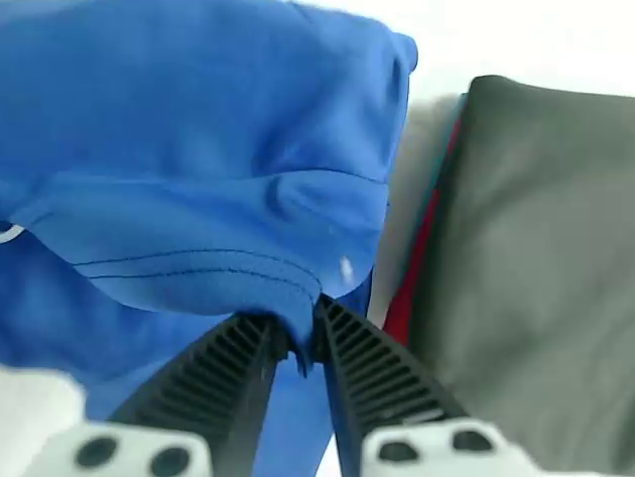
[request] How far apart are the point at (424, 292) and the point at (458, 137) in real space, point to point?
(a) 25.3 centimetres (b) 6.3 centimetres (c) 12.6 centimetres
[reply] b
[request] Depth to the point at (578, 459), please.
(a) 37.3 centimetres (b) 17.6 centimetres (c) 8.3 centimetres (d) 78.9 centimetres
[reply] b
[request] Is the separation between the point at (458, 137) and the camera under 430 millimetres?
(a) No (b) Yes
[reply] b
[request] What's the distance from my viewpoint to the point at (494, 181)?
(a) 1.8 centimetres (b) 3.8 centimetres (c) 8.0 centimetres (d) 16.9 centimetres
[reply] d
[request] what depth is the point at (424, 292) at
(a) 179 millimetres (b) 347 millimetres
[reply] a
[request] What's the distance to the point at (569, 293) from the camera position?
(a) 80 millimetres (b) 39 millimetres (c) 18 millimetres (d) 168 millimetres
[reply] d
